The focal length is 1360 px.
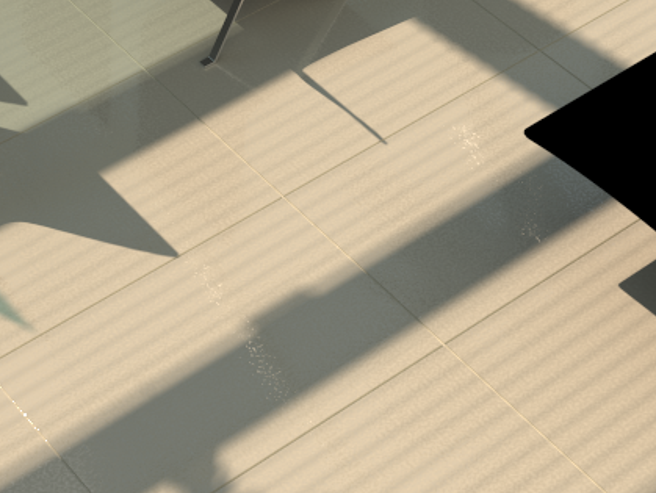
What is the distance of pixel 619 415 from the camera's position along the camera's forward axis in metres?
3.98

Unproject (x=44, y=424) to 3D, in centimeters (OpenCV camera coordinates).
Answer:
(-84, 52, 405)

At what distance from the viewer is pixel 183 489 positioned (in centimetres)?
387

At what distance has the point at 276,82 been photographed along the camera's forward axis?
5.07 metres

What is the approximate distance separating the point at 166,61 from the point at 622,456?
7.45 feet

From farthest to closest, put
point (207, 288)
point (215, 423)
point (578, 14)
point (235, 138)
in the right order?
point (578, 14), point (235, 138), point (207, 288), point (215, 423)

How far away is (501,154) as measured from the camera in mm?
4767

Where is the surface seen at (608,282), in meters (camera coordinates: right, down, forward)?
(0.88, 0.11, 4.35)

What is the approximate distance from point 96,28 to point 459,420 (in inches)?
86.4

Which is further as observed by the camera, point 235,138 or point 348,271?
point 235,138

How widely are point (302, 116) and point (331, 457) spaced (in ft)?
4.76

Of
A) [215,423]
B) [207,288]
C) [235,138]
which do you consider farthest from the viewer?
[235,138]

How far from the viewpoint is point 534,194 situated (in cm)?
463

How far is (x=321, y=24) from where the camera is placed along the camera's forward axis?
528 centimetres

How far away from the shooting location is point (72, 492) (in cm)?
388

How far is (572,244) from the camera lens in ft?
14.6

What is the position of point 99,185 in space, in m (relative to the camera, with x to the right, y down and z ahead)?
(-0.76, -0.19, 4.75)

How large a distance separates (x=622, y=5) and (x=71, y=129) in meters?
2.03

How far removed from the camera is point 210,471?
3.91 metres

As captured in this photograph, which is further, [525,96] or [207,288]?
[525,96]

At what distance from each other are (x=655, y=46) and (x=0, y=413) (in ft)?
8.68

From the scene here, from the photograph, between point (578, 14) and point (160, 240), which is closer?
point (160, 240)

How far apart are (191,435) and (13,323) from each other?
73 cm
